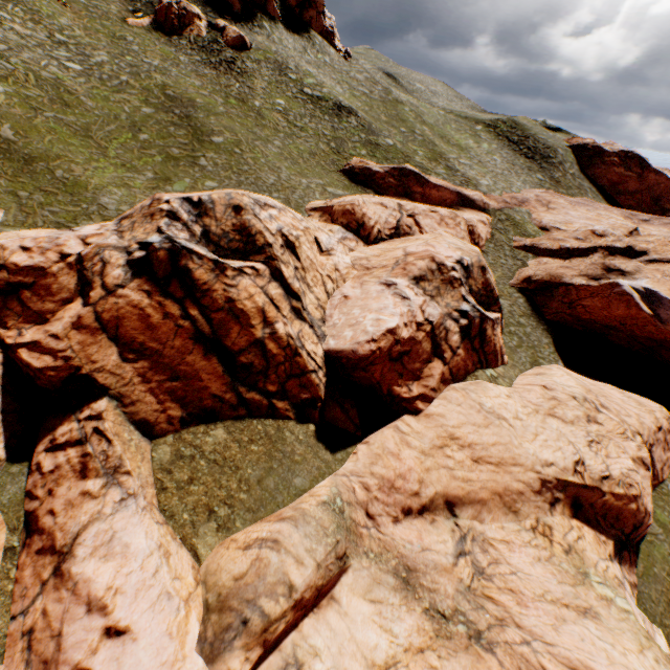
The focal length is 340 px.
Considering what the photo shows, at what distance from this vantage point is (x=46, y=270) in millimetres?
14586

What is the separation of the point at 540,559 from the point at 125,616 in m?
16.3

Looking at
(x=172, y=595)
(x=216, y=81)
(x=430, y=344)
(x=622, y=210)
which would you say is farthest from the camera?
(x=622, y=210)

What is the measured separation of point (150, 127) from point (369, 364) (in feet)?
98.2

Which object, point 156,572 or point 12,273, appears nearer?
point 156,572

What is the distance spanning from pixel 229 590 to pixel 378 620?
18.3ft

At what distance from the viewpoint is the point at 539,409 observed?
2047 centimetres

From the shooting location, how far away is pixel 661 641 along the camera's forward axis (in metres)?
15.4

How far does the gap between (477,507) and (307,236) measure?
18.0 m

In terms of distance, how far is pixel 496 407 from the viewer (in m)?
19.3

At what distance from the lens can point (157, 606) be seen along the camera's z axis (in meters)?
10.8

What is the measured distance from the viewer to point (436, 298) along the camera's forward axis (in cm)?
2130

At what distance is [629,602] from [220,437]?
19728 millimetres

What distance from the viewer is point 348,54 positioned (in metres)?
57.6

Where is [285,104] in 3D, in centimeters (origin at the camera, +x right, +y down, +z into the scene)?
(-615, -2853, 4141)

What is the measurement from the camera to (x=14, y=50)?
1127 inches

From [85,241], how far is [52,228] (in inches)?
304

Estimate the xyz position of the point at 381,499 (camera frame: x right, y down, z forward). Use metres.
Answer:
(2.22, 7.87, 15.98)

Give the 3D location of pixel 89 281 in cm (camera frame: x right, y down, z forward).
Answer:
(-1085, -238, 1481)

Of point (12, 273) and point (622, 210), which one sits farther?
point (622, 210)

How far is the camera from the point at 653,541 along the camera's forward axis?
19172 mm

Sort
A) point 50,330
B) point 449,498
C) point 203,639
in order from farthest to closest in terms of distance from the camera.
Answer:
point 449,498, point 50,330, point 203,639

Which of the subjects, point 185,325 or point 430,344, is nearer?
point 185,325
